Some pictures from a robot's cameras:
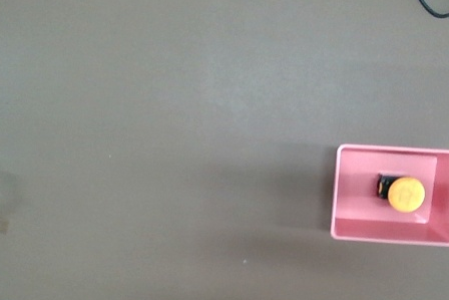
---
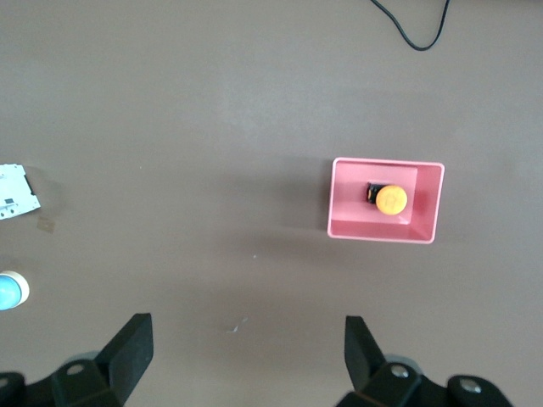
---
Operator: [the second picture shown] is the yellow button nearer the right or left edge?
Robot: right
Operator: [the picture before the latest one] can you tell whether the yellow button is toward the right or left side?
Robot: right
